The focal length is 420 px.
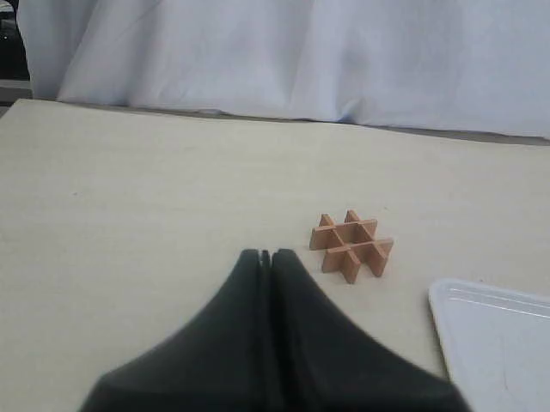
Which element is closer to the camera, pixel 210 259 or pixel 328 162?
pixel 210 259

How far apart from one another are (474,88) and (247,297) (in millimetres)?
685

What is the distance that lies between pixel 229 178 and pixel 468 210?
0.30m

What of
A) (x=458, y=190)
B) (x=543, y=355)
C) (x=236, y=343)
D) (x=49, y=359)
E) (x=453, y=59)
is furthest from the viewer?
(x=453, y=59)

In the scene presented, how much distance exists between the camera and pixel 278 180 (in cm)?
52.5

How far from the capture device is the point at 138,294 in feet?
1.13

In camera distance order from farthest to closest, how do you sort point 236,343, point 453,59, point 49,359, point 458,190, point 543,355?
point 453,59, point 458,190, point 543,355, point 49,359, point 236,343

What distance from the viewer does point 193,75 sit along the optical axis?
2.036 ft

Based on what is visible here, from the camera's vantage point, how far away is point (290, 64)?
2.062 ft

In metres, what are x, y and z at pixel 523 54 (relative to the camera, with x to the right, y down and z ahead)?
(0.373, -0.198, 0.637)

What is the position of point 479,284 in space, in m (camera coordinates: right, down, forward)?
(0.196, 0.093, 0.406)

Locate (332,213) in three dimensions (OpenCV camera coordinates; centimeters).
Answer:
(6.7, 3.0, 48.0)

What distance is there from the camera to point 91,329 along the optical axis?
12.33 inches

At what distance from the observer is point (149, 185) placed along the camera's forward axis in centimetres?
47.8

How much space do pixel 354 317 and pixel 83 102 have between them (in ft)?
1.66

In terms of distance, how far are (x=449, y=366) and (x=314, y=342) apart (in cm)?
30.4

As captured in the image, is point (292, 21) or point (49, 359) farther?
point (292, 21)

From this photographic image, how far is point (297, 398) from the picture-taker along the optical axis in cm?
5.2

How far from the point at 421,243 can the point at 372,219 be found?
0.189 ft

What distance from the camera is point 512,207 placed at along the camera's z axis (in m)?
0.55

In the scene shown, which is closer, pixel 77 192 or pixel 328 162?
pixel 77 192

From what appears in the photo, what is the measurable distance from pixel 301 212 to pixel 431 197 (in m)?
0.18

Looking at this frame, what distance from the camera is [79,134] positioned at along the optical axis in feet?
1.82
